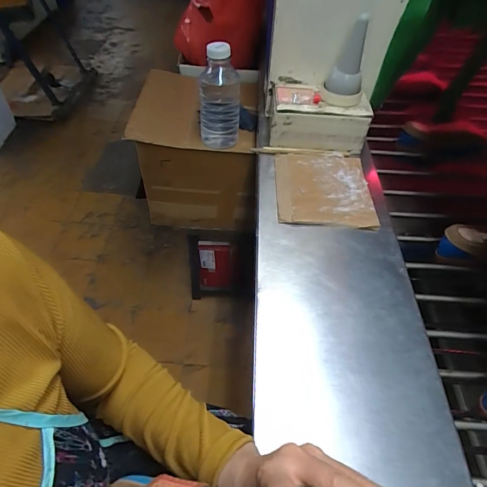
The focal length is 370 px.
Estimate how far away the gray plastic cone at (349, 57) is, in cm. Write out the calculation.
Endpoints: (359, 16), (350, 107)
Physical span ≈ 17.0 cm
Span in the image = √((359 - 350)² + (107 - 16)²) = 91 px
Distance = focal length · physical span / span in the image = 370 · 17.0 / 91 = 69.1 cm
